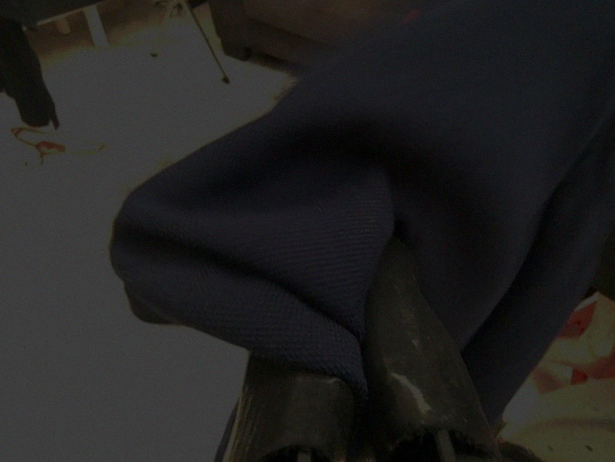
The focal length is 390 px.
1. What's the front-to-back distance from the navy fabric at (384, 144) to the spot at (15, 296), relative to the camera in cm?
84.8 centimetres.
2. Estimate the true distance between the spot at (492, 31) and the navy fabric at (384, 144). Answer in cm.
3.6 centimetres.
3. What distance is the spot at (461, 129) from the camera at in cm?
7.3 centimetres.
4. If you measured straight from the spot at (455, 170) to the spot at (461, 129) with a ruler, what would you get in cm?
0.8 centimetres.
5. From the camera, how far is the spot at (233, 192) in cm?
7.0 centimetres.
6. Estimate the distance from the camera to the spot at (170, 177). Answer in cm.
6.9 centimetres.
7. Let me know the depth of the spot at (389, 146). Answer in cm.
7.1 centimetres.
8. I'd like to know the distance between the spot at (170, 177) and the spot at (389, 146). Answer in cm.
4.0 centimetres.
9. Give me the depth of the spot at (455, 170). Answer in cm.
7.4 centimetres.
